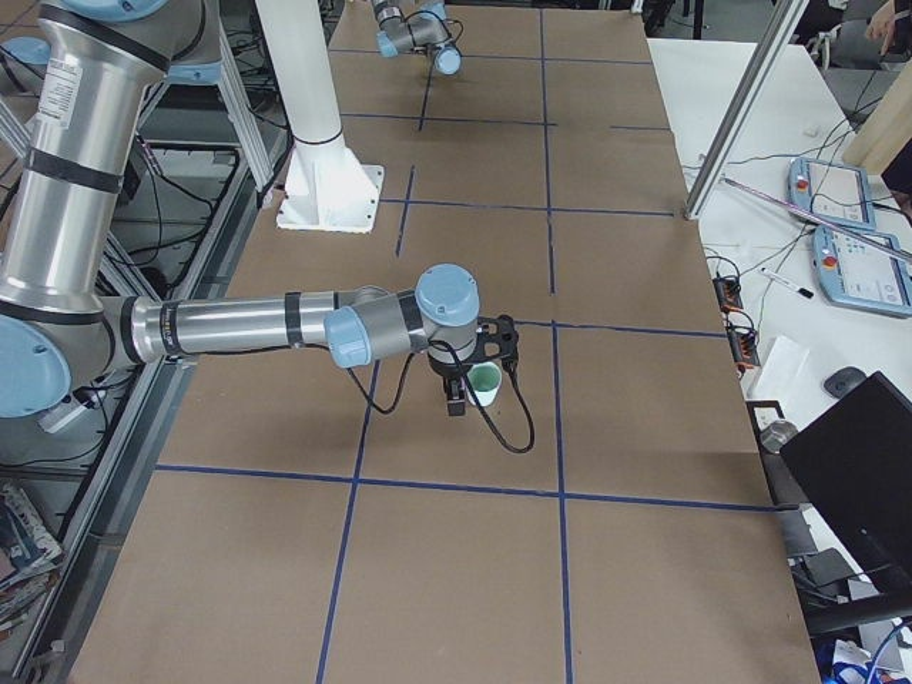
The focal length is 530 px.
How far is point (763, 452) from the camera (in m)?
1.072
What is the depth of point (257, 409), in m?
1.113
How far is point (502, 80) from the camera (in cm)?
185.6
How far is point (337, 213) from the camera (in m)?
1.423
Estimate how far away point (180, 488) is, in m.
1.012
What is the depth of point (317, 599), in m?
0.909
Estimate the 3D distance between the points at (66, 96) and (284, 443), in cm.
71.3
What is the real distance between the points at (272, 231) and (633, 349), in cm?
97.1
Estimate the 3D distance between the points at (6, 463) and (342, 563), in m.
1.573
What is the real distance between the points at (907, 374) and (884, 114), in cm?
84.1
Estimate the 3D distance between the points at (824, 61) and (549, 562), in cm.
293.3
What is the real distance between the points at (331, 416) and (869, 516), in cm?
96.0
